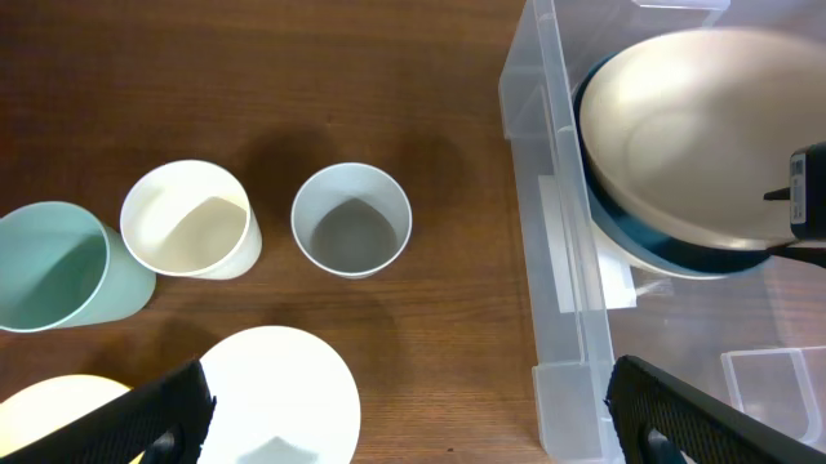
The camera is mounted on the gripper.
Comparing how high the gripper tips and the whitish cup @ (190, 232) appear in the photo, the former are lower.
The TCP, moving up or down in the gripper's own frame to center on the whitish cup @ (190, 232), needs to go 2.8 inches down.
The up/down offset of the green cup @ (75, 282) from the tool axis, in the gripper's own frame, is 3.8 inches down.
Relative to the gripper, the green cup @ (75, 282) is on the left.
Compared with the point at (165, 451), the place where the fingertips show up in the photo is higher.
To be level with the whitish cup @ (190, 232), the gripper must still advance 8.7 inches.
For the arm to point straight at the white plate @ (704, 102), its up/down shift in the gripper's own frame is 0.7 inches up.
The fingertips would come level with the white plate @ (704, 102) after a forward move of 11.3 inches.
